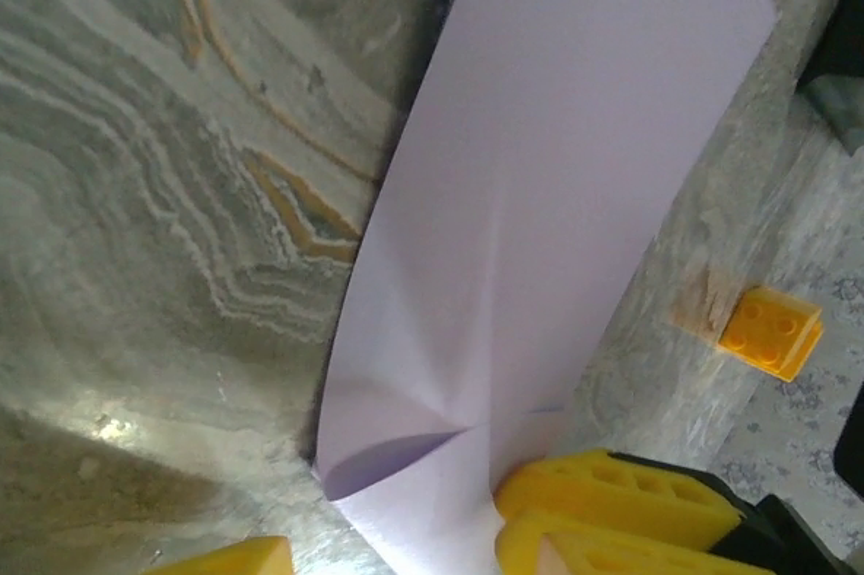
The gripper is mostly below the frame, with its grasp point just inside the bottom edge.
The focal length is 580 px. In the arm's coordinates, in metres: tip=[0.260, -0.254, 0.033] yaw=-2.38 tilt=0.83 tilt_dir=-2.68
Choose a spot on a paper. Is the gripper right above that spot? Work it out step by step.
Paper: pixel (564, 117)
Going straight down, the gripper lands at: (333, 498)
Gap right in the picture: about 0.057 m
Gap up in the picture: about 0.055 m
Picture right, in the arm's axes = (cos(yaw), sin(yaw)) = (cos(-2.38), sin(-2.38)) = (-0.724, -0.690)
Picture up, in the arm's axes = (-sin(yaw), cos(yaw)) = (0.690, -0.724)
Move = gap right * picture right + gap up * picture up = 0.057 * (-0.724, -0.690) + 0.055 * (0.690, -0.724) = (-0.003, -0.079) m
Target = tip + move = (0.260, -0.254) + (-0.003, -0.079) = (0.257, -0.333) m
Length of the move = sqrt((-0.003)^2 + (-0.079)^2) = 0.079 m
Lined up (within 0.02 m)? 0.079 >= 0.02, so no
